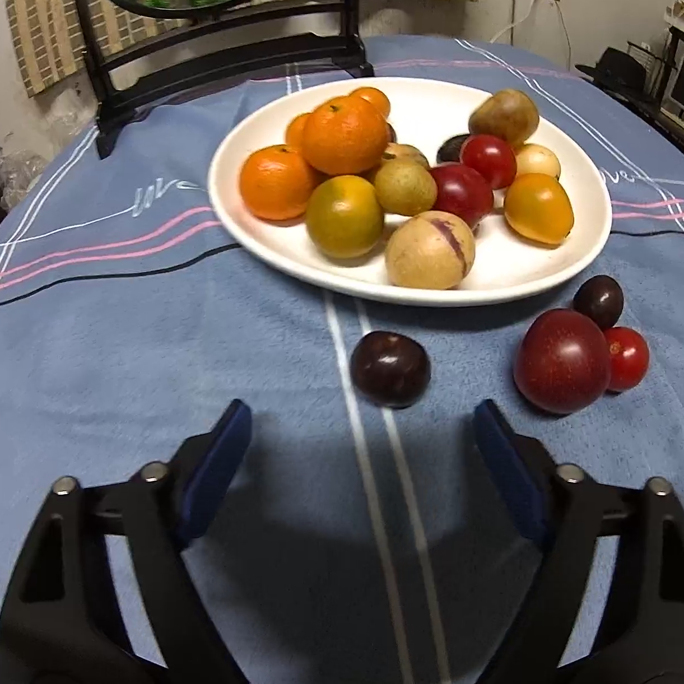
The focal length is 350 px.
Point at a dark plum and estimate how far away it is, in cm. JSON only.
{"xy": [389, 369], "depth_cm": 12.4}
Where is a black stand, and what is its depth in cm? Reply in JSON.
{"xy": [227, 62], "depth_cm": 33.3}
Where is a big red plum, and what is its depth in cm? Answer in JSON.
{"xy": [562, 360], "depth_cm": 10.8}
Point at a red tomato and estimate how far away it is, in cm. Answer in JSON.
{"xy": [626, 358], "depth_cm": 11.4}
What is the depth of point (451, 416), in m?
0.130
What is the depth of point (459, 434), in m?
0.125
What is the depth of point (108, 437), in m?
0.120
